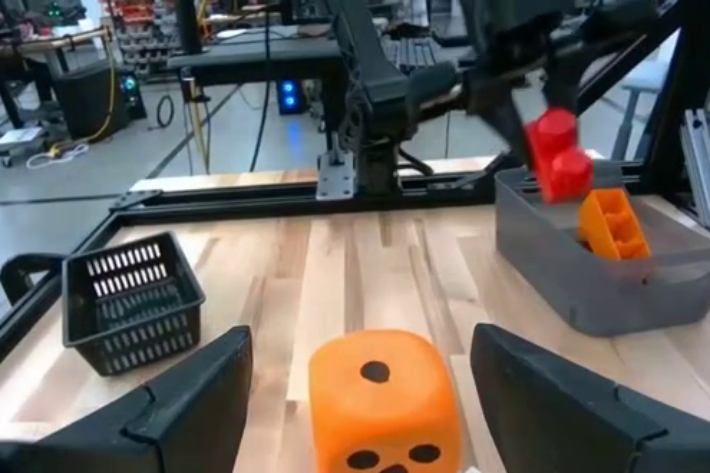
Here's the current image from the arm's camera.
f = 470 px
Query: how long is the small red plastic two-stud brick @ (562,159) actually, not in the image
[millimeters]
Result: Roughly 67 mm at its longest.
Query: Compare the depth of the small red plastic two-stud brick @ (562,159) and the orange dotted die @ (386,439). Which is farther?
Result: The farther one is the small red plastic two-stud brick.
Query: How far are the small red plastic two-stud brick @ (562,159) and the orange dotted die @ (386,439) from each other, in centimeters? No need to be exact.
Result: About 23 cm.
